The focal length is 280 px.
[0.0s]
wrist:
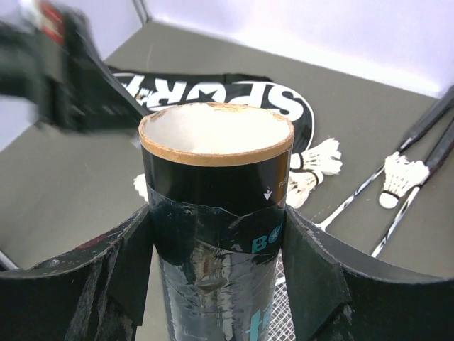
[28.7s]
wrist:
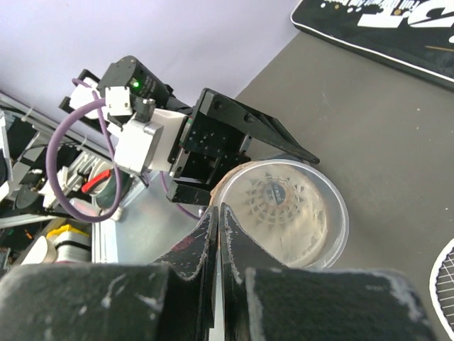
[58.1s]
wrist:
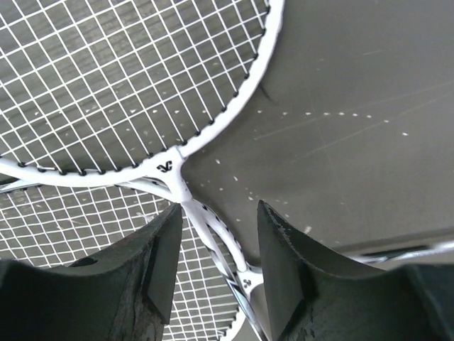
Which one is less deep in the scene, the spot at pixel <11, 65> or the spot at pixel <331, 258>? spot at pixel <331, 258>
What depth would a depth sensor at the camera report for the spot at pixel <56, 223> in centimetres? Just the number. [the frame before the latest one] 254.7
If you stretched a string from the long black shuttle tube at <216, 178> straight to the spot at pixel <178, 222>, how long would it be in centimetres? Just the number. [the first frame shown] 2.6
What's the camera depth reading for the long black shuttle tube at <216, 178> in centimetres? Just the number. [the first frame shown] 9.6
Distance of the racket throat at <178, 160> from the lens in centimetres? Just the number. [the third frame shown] 14.4
